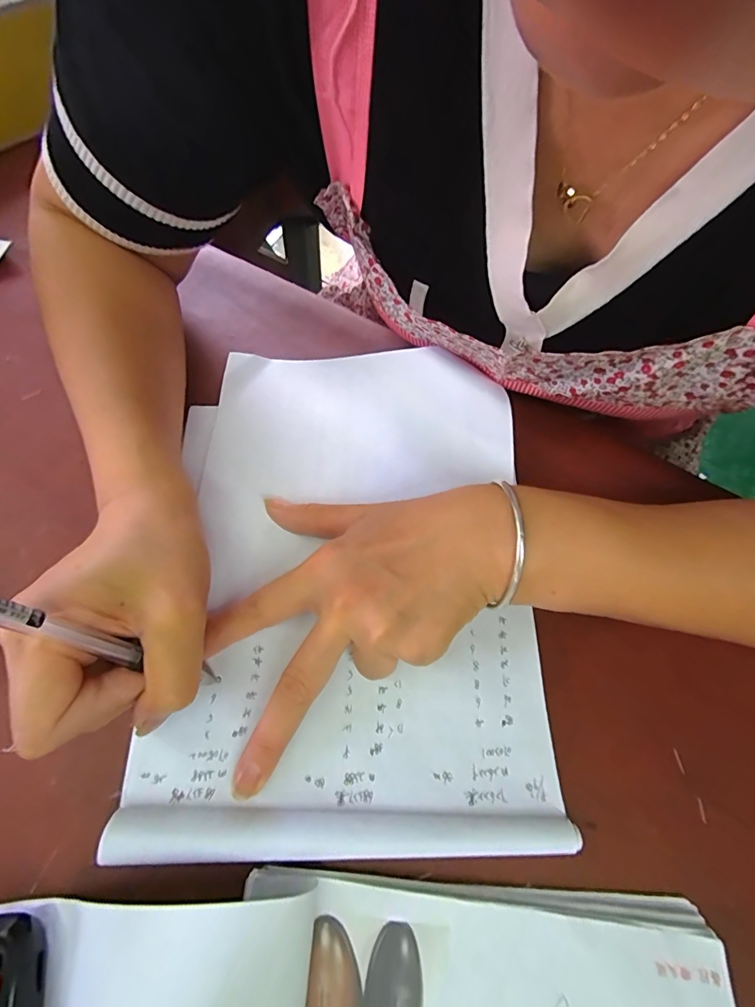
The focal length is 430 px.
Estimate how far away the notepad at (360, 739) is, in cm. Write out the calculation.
Edge pixels: (344, 356), (344, 861)
True size ≈ 30.1 cm
Size in the image = 861 − 356 = 505 px
Distance from the camera = focal length × true size / size in the image = 430 × 30.1 / 505 = 25.6 cm
